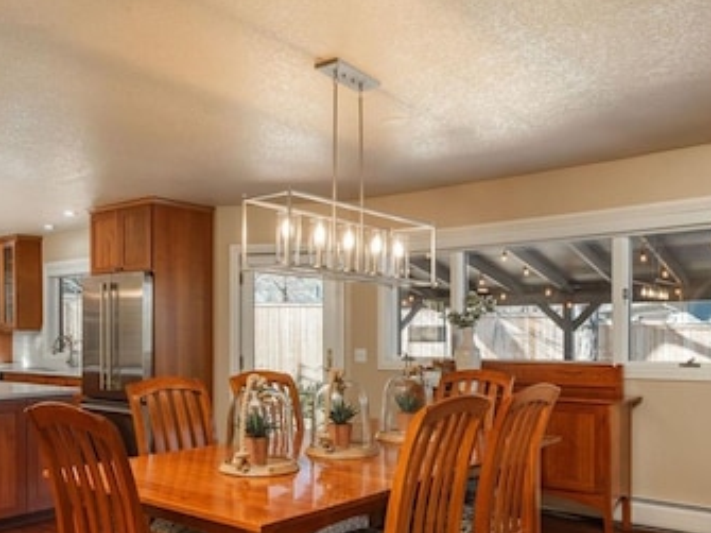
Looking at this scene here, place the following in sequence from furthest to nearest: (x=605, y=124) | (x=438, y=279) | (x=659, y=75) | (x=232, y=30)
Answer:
(x=438, y=279)
(x=605, y=124)
(x=659, y=75)
(x=232, y=30)

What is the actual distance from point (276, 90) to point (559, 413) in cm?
264

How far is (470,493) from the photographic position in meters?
3.42

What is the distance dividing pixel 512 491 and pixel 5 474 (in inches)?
129

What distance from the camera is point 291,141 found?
13.8 ft

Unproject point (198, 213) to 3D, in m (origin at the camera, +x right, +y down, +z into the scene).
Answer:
(-1.45, -0.47, 6.31)

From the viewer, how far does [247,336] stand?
6.23 metres

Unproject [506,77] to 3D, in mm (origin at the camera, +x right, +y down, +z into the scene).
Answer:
(665, -832, 3254)

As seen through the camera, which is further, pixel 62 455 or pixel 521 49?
pixel 521 49

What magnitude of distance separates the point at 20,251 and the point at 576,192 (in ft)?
19.9

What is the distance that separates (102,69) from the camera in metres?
3.07

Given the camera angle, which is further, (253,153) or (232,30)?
(253,153)

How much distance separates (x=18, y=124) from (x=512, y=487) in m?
3.19

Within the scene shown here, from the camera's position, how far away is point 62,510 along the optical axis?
6.52 feet

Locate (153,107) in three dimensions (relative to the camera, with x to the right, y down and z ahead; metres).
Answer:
(-1.05, -0.81, 3.59)

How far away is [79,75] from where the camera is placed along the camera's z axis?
313 cm

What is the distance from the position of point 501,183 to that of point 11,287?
223 inches

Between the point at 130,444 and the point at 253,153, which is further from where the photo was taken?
the point at 130,444

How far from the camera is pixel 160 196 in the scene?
587 centimetres

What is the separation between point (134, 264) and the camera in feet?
19.7

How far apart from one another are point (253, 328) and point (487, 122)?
10.4 feet

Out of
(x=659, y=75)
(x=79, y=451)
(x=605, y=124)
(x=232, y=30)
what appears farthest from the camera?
(x=605, y=124)

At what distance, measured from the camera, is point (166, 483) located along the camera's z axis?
2.24m
